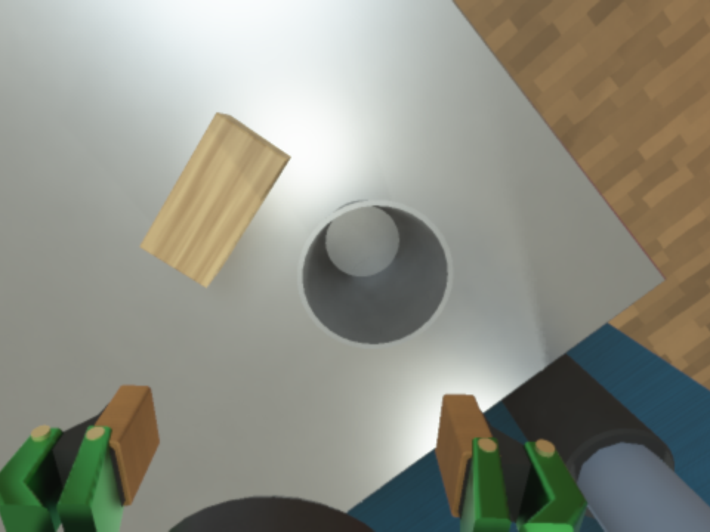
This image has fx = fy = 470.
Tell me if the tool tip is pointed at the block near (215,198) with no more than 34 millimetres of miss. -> no
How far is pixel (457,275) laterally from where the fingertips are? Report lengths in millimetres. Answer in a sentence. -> The horizontal offset in the image from the tool tip to pixel (457,275) is 107 millimetres to the right.
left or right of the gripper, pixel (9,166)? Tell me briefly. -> In this image, pixel (9,166) sits on the gripper's left.
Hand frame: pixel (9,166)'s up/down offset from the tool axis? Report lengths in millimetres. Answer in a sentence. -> Relative to where the jaws point in the wrist view, pixel (9,166) is 39 millimetres up.
